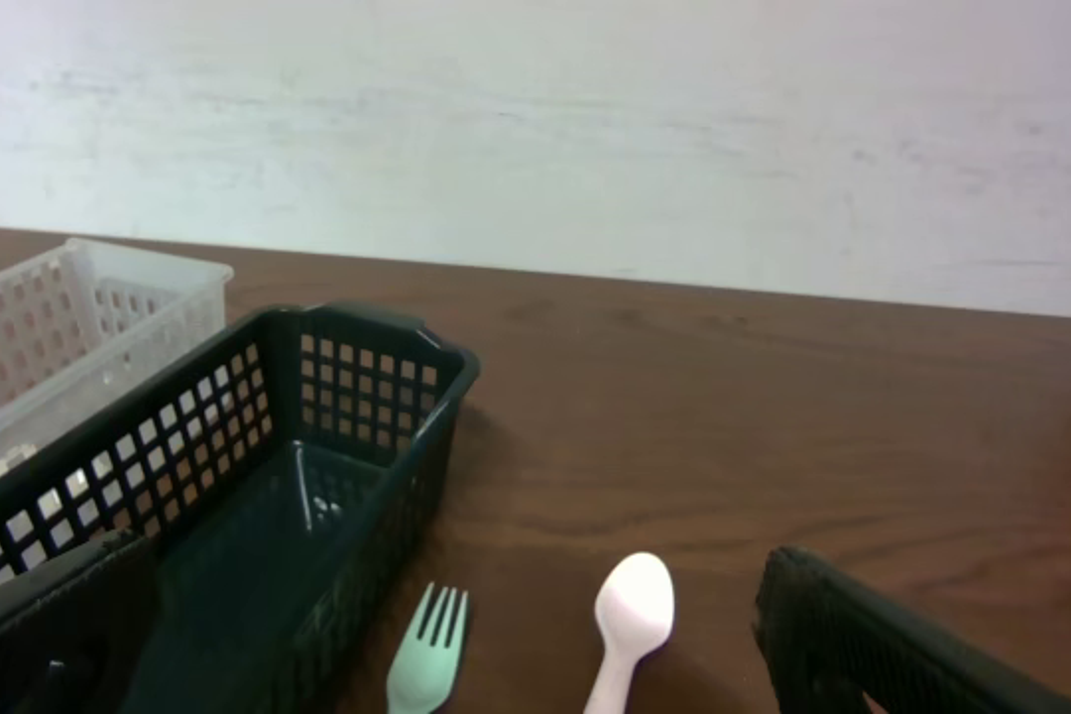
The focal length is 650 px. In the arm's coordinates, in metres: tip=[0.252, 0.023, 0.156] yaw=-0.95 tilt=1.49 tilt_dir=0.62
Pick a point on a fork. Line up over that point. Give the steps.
Fork: pixel (425, 665)
Going straight down, the gripper lands: below the image
Offset right in the image ~ -0.013 m
Offset up in the image ~ 0.102 m
Image right, in the arm's axes = (cos(yaw), sin(yaw)) = (cos(-0.95), sin(-0.95)) = (0.582, -0.813)
Image up, in the arm's axes = (-sin(yaw), cos(yaw)) = (0.813, 0.582)
Move = offset right * image right + offset up * image up = -0.013 * (0.582, -0.813) + 0.102 * (0.813, 0.582) = (0.075, 0.070) m
Goal = tip + move = (0.252, 0.023) + (0.075, 0.070) = (0.327, 0.093) m
Distance to move = sqrt(0.075**2 + 0.070**2) = 0.103 m
Lined up to begin with (within 0.02 m)? 0.103 >= 0.02, so no
